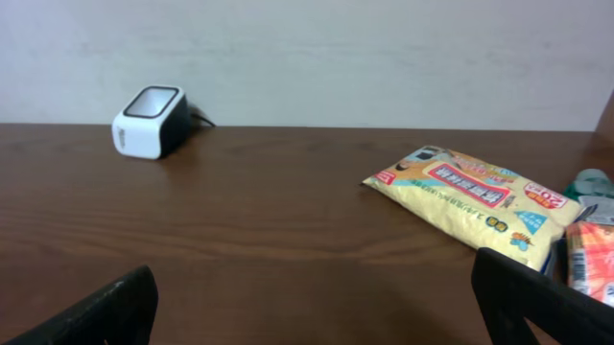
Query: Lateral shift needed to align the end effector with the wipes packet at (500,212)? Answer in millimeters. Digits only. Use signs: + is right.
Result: 203
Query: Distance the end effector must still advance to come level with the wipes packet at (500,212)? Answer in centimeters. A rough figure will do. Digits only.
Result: 21
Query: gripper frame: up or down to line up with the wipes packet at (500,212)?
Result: down
